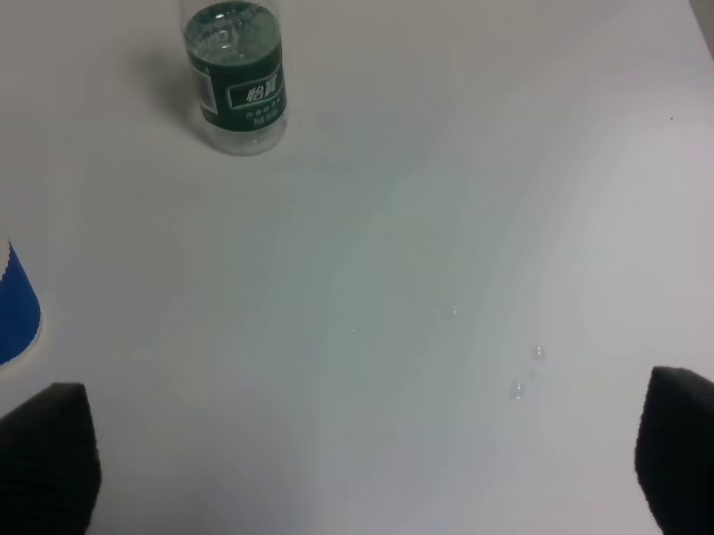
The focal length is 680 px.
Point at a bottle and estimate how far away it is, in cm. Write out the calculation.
Position in the image: (234, 44)
Opposite edges: (196, 79), (282, 72)
Size in pixels = √((282 - 196)² + (79 - 72)²) = 86 px
Actual size ≈ 5.1 cm
Distance from the camera = focal length × actual size / size in pixels = 680 × 5.1 / 86 = 40.3 cm
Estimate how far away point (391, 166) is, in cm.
45.1
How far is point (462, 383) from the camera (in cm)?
36.2
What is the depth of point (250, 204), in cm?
43.0
